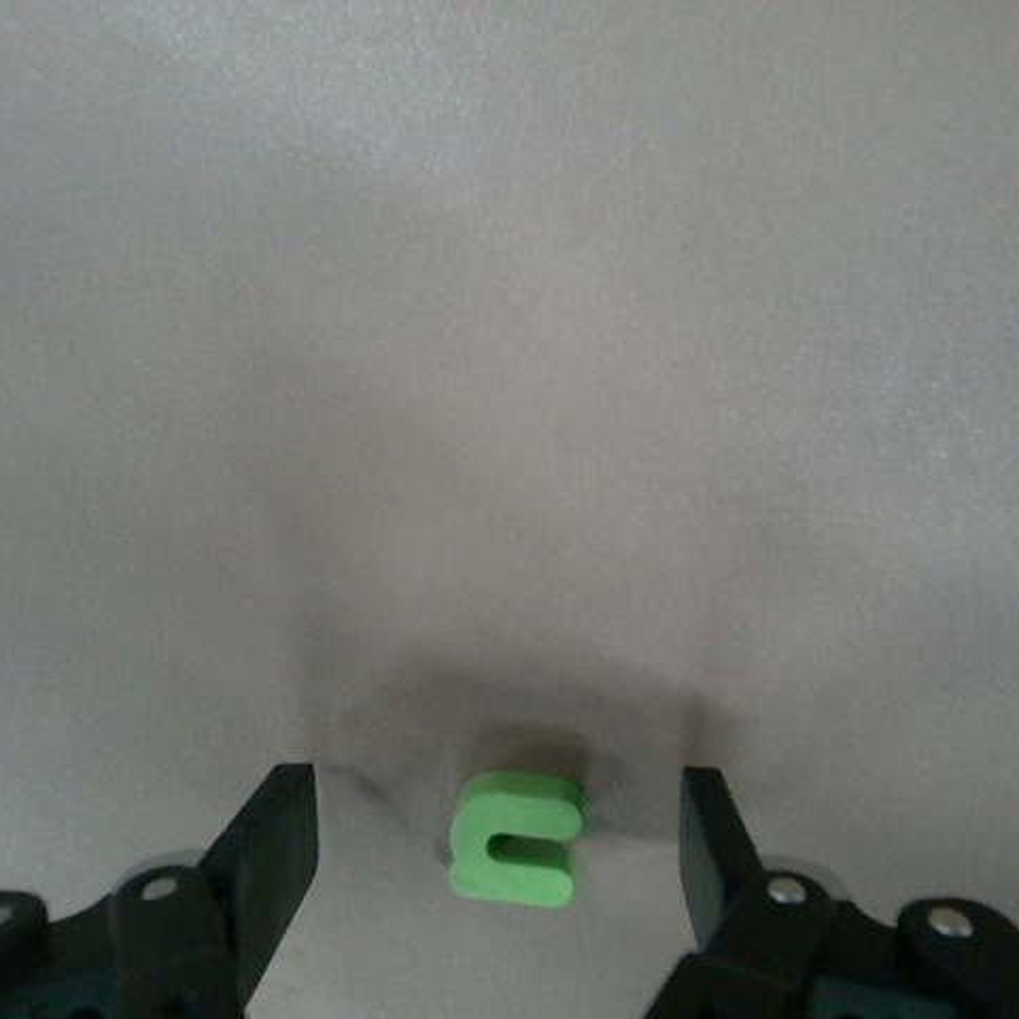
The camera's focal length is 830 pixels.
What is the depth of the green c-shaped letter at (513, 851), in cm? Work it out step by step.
Actual size: about 2.4 cm
Endpoints: (507, 903), (523, 772)
Size in pixels = sqrt((523 - 507)^2 + (903 - 772)^2) = 132 px
Depth = focal length * actual size / size in pixels = 830 * 2.4 / 132 = 15.1 cm
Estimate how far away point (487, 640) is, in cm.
15.0
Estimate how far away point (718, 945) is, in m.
0.095
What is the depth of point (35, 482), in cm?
14.6
